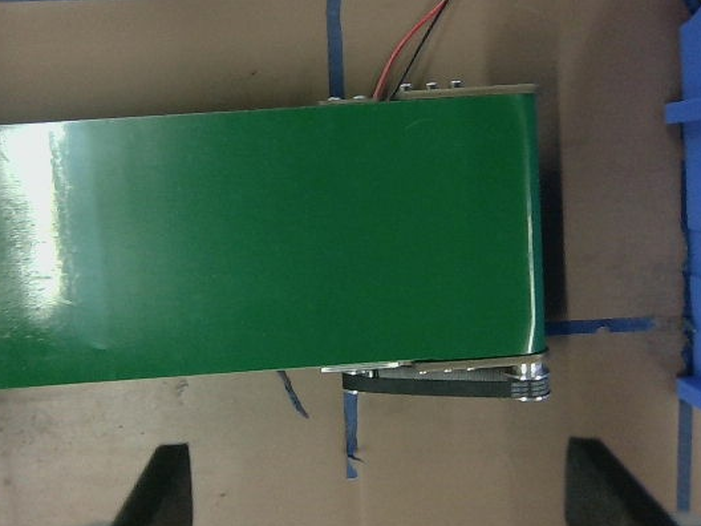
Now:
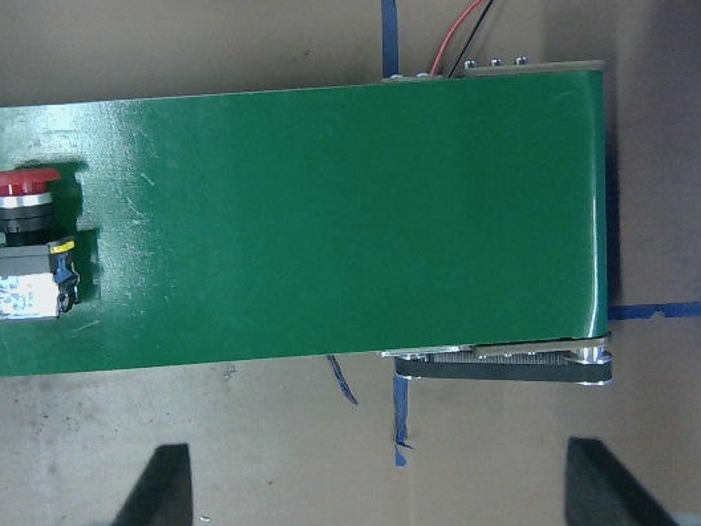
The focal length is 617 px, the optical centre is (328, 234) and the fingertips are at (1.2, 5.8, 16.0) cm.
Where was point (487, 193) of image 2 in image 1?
[423, 212]
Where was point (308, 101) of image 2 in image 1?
[242, 123]
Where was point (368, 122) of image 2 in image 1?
[303, 145]
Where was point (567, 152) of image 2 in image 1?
[502, 172]
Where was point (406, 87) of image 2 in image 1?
[341, 109]
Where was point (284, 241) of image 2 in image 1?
[219, 259]
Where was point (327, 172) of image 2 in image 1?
[262, 192]
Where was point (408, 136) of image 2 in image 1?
[343, 157]
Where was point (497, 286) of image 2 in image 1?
[435, 303]
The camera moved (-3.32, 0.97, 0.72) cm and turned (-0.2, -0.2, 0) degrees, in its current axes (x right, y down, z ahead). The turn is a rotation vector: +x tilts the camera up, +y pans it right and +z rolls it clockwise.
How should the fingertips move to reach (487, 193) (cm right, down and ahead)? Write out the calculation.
In image 1: (423, 212)
Lens distortion: small
Without the rotation = (423, 212) rotated by (0.2, 0.2, 0) degrees = (425, 210)
Parallax in x = 425 − 487 = -62 px
Pixels from centre = 425 − 328 = 97 px
Depth = (focal length × move right − pixels from centre × move ahead) ÷ parallax = (617 × (-3.32) − 97 × 0.72) ÷ (-62) = (-2048.44 − 69.84) ÷ (-62) = -2118.28 ÷ (-62) = 34.2 cm
Right of the camera = (x − centre x) × depth ÷ focal length = (487 − 328) × 34.2 ÷ 617 = 8.8 cm
Down from the camera = (y − centre y) × depth ÷ focal length = (193 − 234) × 34.2 ÷ 617 = -2.3 cm
From the fingertips = (right, down, depth) − fingertips = (8.8, -2.3, 34.2) − (1.2, 5.8, 16.0) = (7.6, -8.1, 18.2) cm
If I closed now, would that point be between the fingertips? no
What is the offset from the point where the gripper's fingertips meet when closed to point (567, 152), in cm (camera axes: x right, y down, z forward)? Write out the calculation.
In image 1: (502, 172)
Lens distortion: small
Without the rotation = (502, 172) rotated by (0.2, 0.2, 0) degrees = (504, 170)
Parallax in x = 504 − 567 = -63 px
Pixels from centre = 504 − 328 = 176 px
Depth = (focal length × move right − pixels from centre × move ahead) ÷ parallax = (617 × (-3.32) − 176 × 0.72) ÷ (-63) = (-2048.44 − 126.72) ÷ (-63) = -2175.16 ÷ (-63) = 34.5 cm
Right of the camera = (x − centre x) × depth ÷ focal length = (567 − 328) × 34.5 ÷ 617 = 13.4 cm
Down from the camera = (y − centre y) × depth ÷ focal length = (152 − 234) × 34.5 ÷ 617 = -4.6 cm
From the fingertips = (right, down, depth) − fingertips = (13.4, -4.6, 34.5) − (1.2, 5.8, 16.0) = (12.2, -10.4, 18.5) cm
If I closed now, would that point be between the fingertips? no
